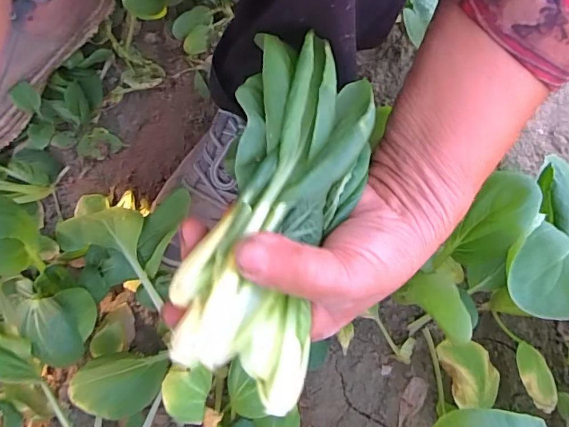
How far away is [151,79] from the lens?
0.463 meters

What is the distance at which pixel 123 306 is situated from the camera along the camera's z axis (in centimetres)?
39.2

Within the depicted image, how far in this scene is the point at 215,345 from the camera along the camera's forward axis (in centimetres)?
18.1

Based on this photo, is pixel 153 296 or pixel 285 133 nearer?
pixel 285 133

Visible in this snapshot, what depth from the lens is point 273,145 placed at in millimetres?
205

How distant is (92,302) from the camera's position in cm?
33.5

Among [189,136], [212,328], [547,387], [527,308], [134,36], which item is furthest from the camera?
[134,36]

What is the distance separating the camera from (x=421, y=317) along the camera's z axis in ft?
1.219

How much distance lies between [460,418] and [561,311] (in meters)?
0.082

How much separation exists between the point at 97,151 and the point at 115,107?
5.1 centimetres

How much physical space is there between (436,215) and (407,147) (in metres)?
0.038

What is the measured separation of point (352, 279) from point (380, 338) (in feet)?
0.650

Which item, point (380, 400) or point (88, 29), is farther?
point (88, 29)

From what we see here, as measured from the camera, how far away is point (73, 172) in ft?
1.414

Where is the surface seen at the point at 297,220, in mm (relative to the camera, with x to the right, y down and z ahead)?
(6, 3, 213)

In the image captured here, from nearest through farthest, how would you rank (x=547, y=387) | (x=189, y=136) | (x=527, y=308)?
(x=527, y=308) < (x=547, y=387) < (x=189, y=136)

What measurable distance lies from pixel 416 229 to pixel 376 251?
0.031 m

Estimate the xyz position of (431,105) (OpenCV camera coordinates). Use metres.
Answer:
(0.074, -0.054, 0.231)

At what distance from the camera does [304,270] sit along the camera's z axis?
18.8 centimetres

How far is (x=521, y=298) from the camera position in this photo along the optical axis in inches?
10.17

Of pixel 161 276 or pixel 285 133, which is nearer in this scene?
pixel 285 133

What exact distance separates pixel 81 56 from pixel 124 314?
0.274 m

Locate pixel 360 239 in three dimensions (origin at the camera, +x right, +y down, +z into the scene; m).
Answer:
(0.035, 0.012, 0.214)
